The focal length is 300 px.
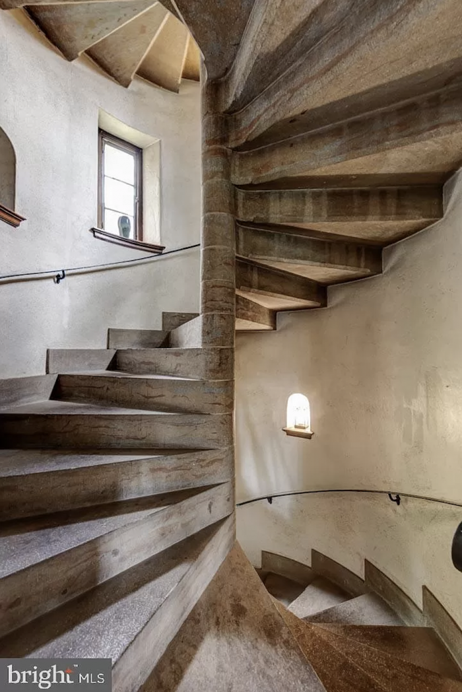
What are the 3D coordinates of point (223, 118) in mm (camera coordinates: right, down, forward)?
(-44, -1327, 1774)

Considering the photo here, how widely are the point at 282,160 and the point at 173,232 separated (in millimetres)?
1651

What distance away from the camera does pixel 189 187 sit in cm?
309

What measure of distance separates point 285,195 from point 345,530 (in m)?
2.69

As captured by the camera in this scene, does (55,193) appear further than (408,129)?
Yes

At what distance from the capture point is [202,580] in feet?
4.20

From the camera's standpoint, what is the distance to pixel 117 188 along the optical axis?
9.56 feet

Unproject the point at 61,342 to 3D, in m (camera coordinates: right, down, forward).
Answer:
(-1.25, -0.03, 2.23)

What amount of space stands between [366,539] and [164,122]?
4.17 metres

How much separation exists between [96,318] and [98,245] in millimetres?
608

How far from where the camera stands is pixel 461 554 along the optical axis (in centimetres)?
107

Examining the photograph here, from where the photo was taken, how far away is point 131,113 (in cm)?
282

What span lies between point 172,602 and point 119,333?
1929mm

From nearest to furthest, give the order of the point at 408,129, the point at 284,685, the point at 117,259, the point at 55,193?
1. the point at 284,685
2. the point at 408,129
3. the point at 55,193
4. the point at 117,259

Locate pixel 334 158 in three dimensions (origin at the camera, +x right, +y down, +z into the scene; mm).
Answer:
(507, -916, 1482)

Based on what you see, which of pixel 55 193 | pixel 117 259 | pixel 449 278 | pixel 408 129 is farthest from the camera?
pixel 117 259

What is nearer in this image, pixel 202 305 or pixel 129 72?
pixel 202 305

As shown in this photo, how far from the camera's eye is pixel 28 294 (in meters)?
1.96

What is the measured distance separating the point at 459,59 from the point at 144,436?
77.9 inches

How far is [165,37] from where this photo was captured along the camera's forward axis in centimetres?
264

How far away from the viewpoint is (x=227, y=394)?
64.5 inches

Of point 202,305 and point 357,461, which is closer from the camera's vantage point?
point 202,305

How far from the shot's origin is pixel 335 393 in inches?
104
